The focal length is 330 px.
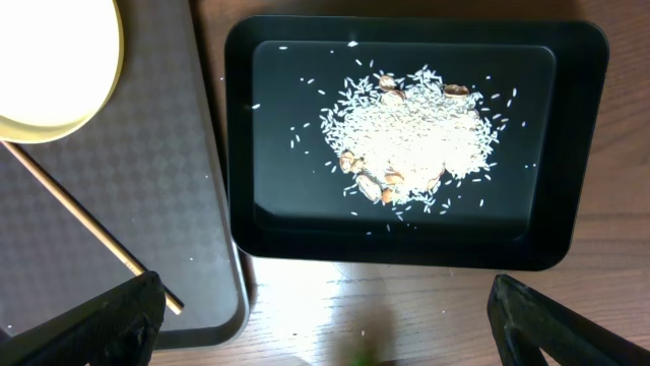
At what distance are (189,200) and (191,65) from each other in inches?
4.77

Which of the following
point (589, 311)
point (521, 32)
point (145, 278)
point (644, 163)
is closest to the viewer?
point (145, 278)

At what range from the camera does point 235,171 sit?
0.28 meters

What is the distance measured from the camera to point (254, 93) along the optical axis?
11.18 inches

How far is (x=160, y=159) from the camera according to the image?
0.989ft

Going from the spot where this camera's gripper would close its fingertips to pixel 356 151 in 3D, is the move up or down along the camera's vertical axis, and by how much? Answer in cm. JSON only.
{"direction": "up", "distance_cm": 6.1}

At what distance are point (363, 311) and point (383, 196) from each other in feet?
0.39

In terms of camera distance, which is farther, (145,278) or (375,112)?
(375,112)

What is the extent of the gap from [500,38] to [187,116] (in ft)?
0.87

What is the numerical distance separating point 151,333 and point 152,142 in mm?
245

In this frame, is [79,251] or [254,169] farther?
[79,251]

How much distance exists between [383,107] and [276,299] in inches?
8.26

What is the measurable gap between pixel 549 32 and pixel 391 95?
121 millimetres

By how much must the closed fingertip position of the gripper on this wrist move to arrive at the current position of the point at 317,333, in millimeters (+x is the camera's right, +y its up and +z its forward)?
(-4, -120, 238)

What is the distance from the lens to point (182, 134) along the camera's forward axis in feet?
0.97

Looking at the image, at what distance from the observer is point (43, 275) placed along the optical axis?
33.6 cm

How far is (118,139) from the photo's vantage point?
30.0 centimetres

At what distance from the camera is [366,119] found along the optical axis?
0.922ft

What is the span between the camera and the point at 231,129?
0.878ft

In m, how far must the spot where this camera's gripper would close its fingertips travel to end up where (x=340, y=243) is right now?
0.20

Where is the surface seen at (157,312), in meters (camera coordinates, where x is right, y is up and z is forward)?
(-0.048, -0.038, 0.096)

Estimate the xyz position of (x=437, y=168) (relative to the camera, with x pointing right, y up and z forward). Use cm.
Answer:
(10.0, 1.1, 28.5)

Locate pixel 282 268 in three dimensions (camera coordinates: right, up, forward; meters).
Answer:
(-0.038, -0.085, 0.320)

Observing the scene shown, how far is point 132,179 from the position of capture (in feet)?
1.01

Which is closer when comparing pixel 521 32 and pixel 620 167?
pixel 521 32

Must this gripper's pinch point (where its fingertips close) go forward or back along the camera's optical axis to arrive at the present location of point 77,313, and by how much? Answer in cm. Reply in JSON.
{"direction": "back", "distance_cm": 2.4}

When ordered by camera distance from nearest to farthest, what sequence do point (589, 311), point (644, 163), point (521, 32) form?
point (521, 32) → point (644, 163) → point (589, 311)
